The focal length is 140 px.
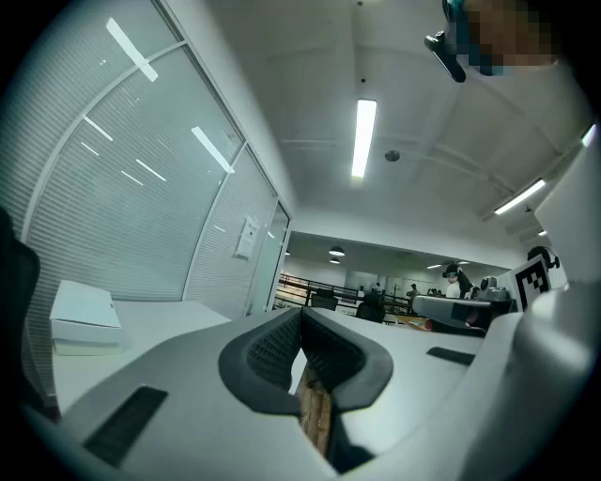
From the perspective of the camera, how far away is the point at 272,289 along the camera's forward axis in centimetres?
296.8

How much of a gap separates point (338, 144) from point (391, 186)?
1.793m

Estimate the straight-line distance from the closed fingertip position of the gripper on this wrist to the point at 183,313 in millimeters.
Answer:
1105

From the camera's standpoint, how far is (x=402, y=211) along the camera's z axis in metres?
3.022

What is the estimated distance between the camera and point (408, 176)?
2552 millimetres

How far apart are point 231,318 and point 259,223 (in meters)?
1.381

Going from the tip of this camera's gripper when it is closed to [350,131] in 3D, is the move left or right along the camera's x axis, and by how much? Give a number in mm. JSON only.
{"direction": "right", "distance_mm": 878}

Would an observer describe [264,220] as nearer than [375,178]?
Yes

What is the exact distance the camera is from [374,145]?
7.230ft

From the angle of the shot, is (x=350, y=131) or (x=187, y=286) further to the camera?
(x=350, y=131)

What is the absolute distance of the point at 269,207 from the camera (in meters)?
2.228

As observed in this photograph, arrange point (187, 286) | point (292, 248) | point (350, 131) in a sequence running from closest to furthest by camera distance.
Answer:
point (187, 286) → point (350, 131) → point (292, 248)

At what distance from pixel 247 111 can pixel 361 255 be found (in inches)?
220.83

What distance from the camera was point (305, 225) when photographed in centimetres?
339.3

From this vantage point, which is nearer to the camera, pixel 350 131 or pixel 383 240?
pixel 350 131

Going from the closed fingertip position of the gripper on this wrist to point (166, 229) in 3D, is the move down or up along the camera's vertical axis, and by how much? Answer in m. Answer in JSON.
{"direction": "up", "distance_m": 0.124}

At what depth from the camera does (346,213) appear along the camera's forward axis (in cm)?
328.8

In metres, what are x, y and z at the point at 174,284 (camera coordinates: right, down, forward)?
(-0.972, 0.347, 0.871)

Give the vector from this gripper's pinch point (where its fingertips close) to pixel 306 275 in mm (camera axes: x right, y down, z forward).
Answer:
(284, 1363, 5373)

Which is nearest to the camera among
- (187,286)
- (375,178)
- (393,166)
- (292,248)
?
(187,286)

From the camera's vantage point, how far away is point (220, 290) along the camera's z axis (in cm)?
141.7

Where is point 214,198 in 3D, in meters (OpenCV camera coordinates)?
(-0.766, -0.373, 1.155)

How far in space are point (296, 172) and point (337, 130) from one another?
123.3cm

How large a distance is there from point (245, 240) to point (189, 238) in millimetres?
790

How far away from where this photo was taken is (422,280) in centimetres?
510.5

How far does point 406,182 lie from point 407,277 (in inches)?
177.60

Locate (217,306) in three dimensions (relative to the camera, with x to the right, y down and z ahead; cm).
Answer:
(-91.8, 75.4, 138.6)
